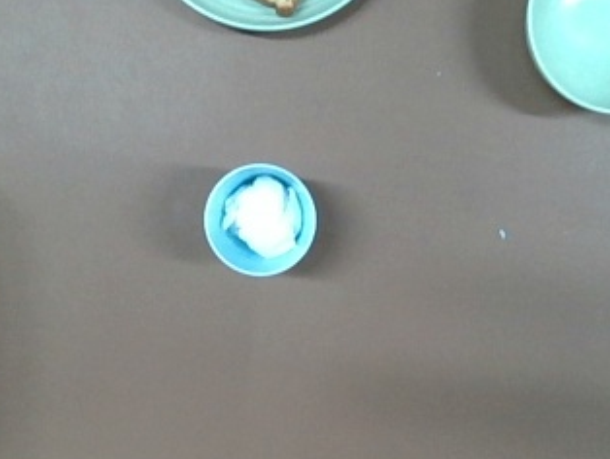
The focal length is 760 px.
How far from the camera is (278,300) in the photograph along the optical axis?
60.4cm

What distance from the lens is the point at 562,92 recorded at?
549 millimetres

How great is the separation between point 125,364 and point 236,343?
0.307 feet

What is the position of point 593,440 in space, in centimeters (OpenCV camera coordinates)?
(23.5, 17.3, 61.5)

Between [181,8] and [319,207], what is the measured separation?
18.4 cm

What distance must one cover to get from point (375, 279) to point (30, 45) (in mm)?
326

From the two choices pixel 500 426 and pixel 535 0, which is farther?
pixel 500 426

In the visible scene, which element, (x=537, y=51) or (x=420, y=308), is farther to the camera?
(x=420, y=308)

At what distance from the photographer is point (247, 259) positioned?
0.538 metres

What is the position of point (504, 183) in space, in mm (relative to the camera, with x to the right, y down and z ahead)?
(153, -34, 597)

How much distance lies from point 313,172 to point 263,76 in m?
0.082

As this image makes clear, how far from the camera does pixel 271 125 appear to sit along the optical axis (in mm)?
591

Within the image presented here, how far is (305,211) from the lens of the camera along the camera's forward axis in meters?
0.546

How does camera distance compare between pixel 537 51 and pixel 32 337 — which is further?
pixel 32 337

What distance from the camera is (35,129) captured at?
58.9 centimetres

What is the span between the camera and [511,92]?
59.0 cm

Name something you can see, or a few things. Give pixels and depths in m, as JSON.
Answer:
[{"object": "paler grey-blue cup", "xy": [259, 218], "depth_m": 0.557}]

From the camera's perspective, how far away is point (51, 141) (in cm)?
59.0
